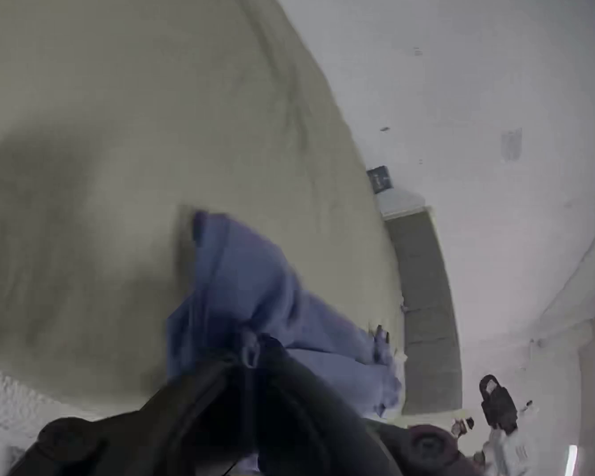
Q: Depth comparison between the surface at (391,217) and the surface at (312,92): which is farther?
A: The surface at (391,217)
Q: So how far away from us is the surface at (444,276) in this picture? In cm, please.
A: 119.5 cm
Q: Could you estimate how far the surface at (367,231) is from the camera? In cm, please.
A: 74.9 cm
Q: Can you measure the surface at (312,92) to the surface at (444,276)? In cm, please.
A: 111.4 cm
Q: How far into the scene is the surface at (449,258), counting from the camera? In cm, please.
A: 199.3 cm
Q: How far does the surface at (367,231) sit from the surface at (391,217)? In cm, please.
A: 93.3 cm
